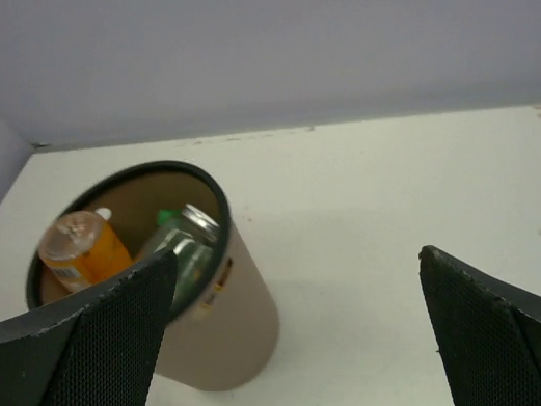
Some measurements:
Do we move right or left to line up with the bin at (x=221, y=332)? Left
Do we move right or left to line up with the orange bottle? Left
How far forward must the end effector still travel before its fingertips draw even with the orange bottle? Approx. 4.6 in
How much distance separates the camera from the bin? Approx. 15.4 in
